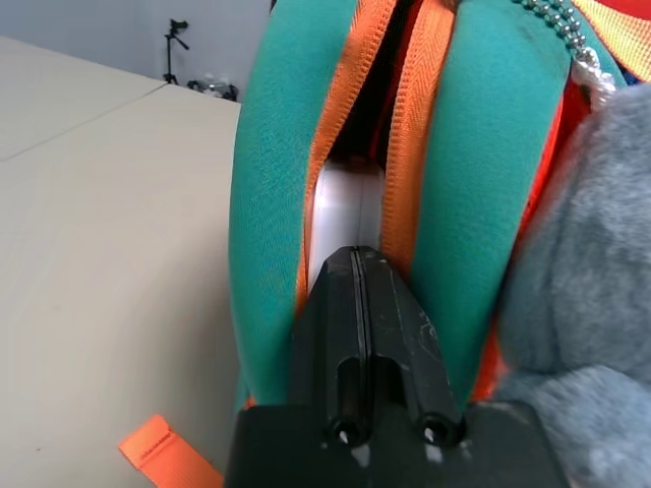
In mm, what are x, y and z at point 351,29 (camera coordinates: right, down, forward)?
(6, -59, 107)

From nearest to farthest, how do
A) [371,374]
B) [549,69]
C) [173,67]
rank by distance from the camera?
1. [371,374]
2. [549,69]
3. [173,67]

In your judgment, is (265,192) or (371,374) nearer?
(371,374)

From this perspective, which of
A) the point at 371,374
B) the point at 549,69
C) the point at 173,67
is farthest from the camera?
the point at 173,67

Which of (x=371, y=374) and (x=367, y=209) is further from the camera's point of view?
(x=367, y=209)

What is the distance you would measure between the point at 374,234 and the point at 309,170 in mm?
25

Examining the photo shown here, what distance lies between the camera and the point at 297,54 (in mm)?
109

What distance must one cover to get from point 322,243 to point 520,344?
5.4 centimetres

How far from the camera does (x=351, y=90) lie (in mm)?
110

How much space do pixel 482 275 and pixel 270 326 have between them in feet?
0.179

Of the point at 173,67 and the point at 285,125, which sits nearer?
the point at 285,125

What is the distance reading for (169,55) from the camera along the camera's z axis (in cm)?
259.8

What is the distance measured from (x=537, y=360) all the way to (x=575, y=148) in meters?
0.054

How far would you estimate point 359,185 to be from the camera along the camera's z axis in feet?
0.368

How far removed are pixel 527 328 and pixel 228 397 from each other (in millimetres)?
209

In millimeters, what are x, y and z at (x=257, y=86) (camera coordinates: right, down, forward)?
(-20, -45, 111)

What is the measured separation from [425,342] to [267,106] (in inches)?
2.94

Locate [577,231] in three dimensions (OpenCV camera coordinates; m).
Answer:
(0.056, -0.004, 0.091)

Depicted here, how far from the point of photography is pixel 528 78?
0.317 ft

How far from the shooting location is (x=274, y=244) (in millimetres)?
103

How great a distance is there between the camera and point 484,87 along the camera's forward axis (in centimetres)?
9.6

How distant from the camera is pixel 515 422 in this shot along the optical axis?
61 mm

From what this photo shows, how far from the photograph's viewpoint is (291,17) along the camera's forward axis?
11.0 centimetres
